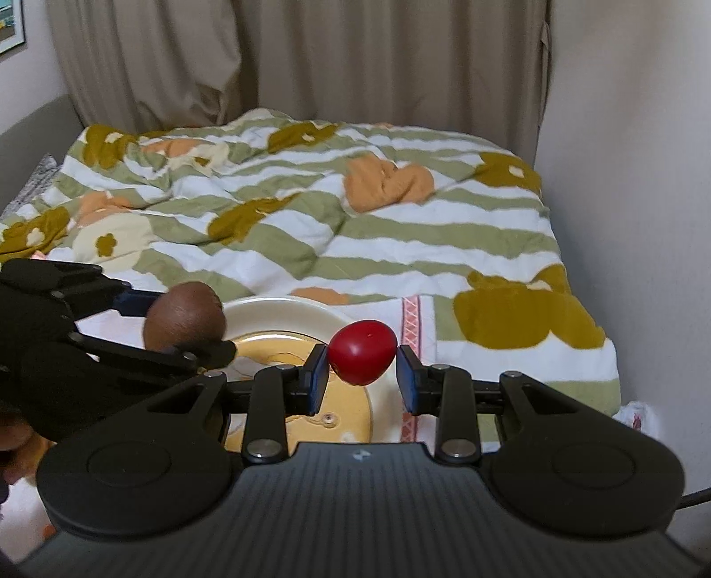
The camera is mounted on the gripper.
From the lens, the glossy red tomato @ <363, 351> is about 135 millimeters away.
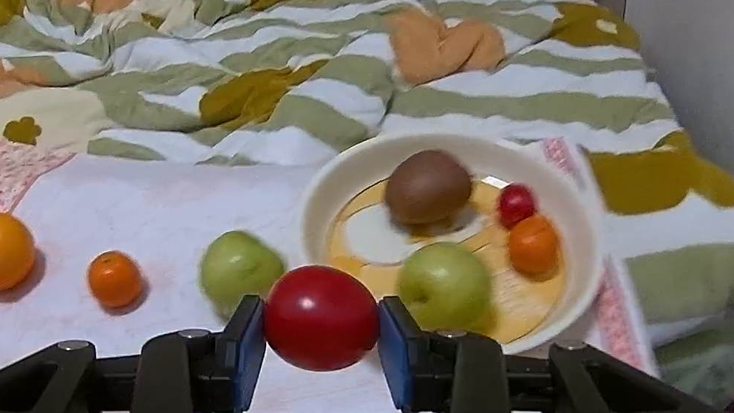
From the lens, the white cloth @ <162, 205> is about 422 millimeters away.
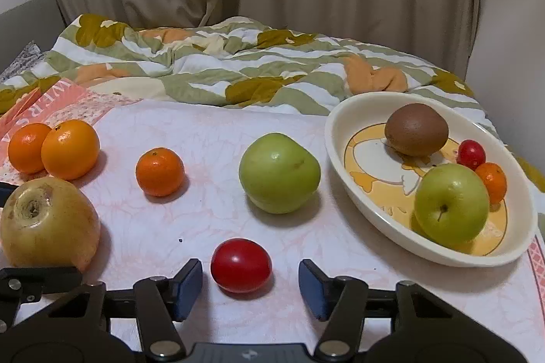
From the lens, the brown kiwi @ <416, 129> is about 209 millimeters away.
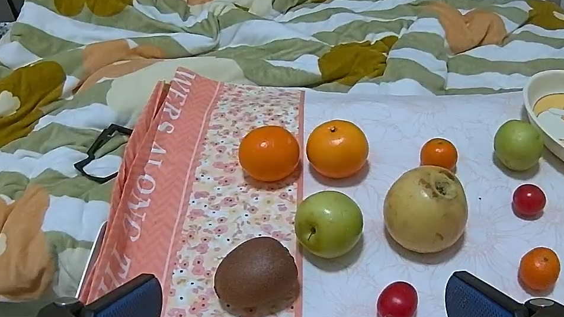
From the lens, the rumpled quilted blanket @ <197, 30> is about 1034 millimeters away.
